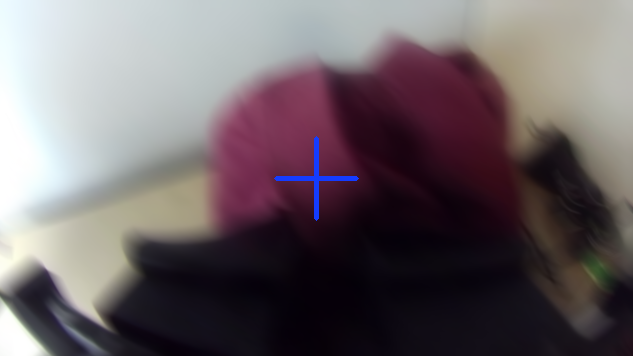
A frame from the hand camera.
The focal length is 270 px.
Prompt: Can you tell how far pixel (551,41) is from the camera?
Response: approx. 48.5 centimetres

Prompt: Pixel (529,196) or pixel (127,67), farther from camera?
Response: pixel (529,196)

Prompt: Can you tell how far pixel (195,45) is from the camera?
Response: approx. 34.1 centimetres

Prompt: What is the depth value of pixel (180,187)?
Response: approx. 38.5 centimetres

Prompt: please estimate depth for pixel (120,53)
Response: approx. 30.7 centimetres

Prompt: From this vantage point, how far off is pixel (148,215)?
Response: approx. 36.4 centimetres

